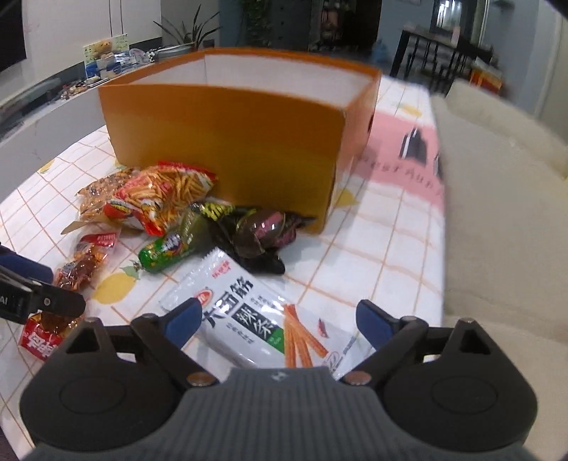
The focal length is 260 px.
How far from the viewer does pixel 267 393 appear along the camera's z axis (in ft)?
0.167

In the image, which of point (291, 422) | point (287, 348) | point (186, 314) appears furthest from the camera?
point (287, 348)

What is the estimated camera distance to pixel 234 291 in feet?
0.579

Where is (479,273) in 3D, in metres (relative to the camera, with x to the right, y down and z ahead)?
(0.211, 0.036, 0.224)

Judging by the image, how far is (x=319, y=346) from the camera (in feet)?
0.505

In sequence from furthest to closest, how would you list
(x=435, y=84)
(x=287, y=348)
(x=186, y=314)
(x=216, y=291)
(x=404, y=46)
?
(x=435, y=84) → (x=404, y=46) → (x=216, y=291) → (x=287, y=348) → (x=186, y=314)

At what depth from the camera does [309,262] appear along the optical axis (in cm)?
21.0

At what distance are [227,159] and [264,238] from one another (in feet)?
0.257

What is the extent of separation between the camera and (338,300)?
188mm

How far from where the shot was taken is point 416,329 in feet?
0.260

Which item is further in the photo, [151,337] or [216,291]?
[216,291]

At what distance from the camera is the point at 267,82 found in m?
0.351

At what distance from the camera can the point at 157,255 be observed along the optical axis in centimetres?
18.6

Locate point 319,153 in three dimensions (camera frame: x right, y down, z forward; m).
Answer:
(0.026, -0.059, 0.174)

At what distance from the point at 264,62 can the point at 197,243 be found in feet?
0.979

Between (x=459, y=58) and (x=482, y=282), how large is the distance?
3267 millimetres

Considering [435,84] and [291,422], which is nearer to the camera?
[291,422]

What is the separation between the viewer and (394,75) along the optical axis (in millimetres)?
2542

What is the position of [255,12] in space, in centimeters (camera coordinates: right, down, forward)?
(-27.6, -246.0, 208.6)

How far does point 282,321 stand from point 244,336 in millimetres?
26

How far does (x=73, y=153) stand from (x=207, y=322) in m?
0.399

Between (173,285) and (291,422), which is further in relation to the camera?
(173,285)

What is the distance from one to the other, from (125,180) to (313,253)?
209 millimetres
